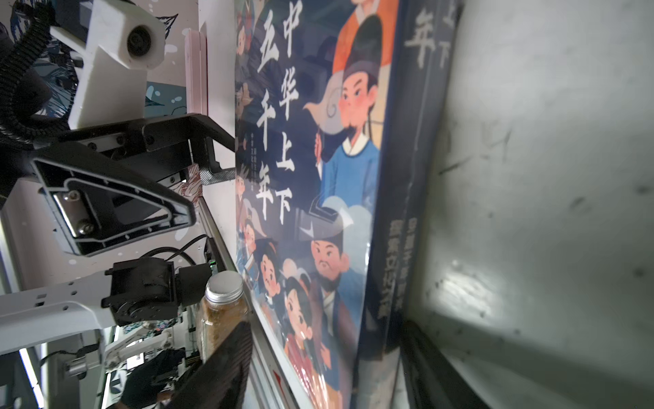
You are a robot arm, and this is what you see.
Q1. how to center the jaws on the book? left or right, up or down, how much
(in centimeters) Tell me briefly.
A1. Move the gripper 0.7 cm right and 9.0 cm up.

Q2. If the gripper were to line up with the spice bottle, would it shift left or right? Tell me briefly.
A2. Hmm, left.

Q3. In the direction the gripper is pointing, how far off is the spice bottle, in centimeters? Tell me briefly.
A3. Looks like 12.7 cm.

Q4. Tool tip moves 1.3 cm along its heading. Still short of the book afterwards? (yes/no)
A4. Yes

